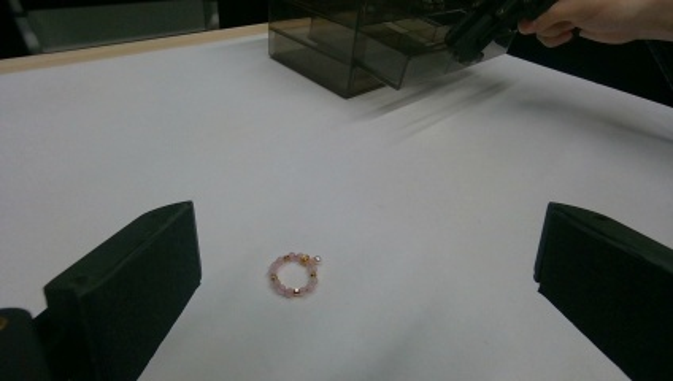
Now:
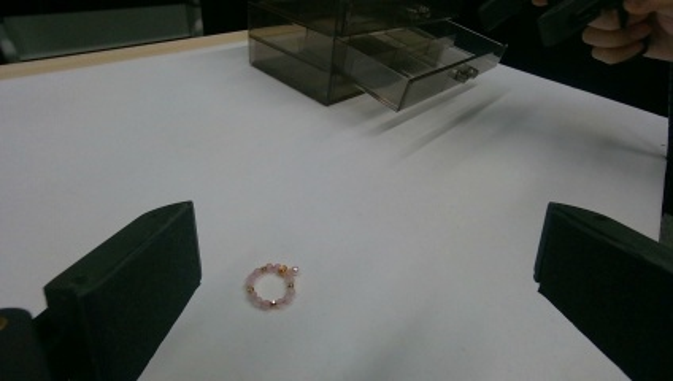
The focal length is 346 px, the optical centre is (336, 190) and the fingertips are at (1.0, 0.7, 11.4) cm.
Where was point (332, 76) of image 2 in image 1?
[353, 69]
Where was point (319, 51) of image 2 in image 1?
[340, 44]
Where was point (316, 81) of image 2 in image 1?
[336, 74]
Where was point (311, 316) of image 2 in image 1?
[334, 305]
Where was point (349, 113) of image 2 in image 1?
[369, 106]
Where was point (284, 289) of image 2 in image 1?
[307, 278]
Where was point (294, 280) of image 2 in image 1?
[317, 268]
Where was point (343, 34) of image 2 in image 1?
[360, 24]
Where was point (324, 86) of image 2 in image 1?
[344, 79]
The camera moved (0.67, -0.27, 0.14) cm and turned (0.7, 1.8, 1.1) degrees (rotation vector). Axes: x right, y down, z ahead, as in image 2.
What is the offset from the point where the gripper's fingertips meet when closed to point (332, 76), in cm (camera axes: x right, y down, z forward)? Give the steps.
Match in image 1: (353, 69)
Lens distortion: small
With the camera's turn undone = (353, 69) rotated by (-0.7, -1.8, -1.1) degrees = (340, 74)
Parallax in x = 340 − 332 = 8 px, too small to triangulate
Estimated depth ≈ 33.9 cm
Right of the camera = (x − centre x) × depth / focal length = (332 − 336) × 33.9 / 346 = -0.4 cm
Down from the camera = (y − centre y) × depth / focal length = (76 − 190) × 33.9 / 346 = -11.2 cm
From the fingertips = (right, down, depth) − fingertips = (-0.4, -11.2, 33.9) − (1.0, 0.7, 11.4) = (-1.4, -11.9, 22.5) cm
Would closing now pinch that exact spot? no
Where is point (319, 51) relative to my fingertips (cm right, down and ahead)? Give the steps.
Match in image 1: (340, 44)
Lens distortion: small
With the camera's turn undone = (340, 44) rotated by (-0.7, -1.8, -1.1) degrees = (326, 49)
Parallax in x = 326 − 319 = 7 px, too small to triangulate
Estimated depth ≈ 33.4 cm
Right of the camera = (x − centre x) × depth / focal length = (319 − 336) × 33.4 / 346 = -1.6 cm
Down from the camera = (y − centre y) × depth / focal length = (51 − 190) × 33.4 / 346 = -13.4 cm
From the fingertips = (right, down, depth) − fingertips = (-1.6, -13.4, 33.4) − (1.0, 0.7, 11.4) = (-2.6, -14.1, 22.0) cm
Would closing now pinch that exact spot? no
